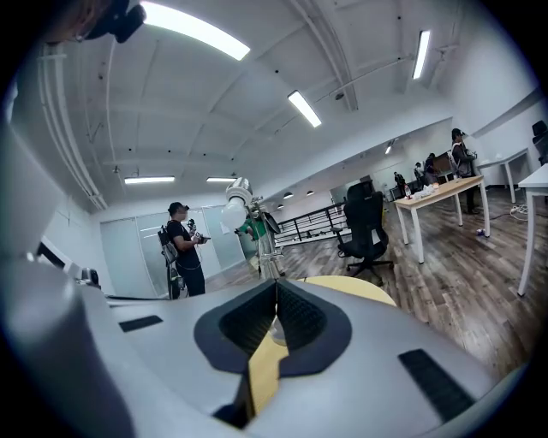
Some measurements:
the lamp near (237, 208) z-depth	0.24 m
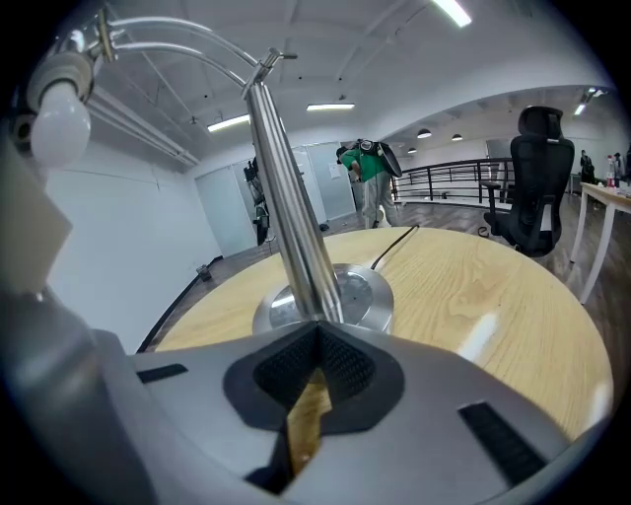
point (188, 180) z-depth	3.10 m
